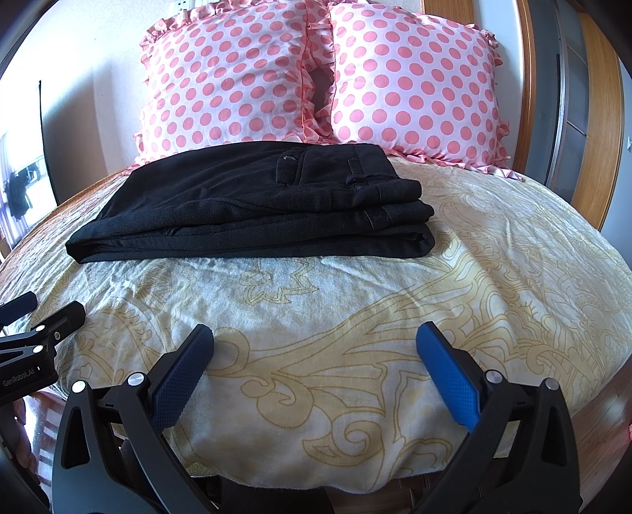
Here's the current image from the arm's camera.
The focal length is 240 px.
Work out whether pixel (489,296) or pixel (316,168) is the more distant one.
pixel (316,168)
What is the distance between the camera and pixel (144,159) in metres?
0.489
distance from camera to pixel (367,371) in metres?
0.099
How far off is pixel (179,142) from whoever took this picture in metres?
0.432
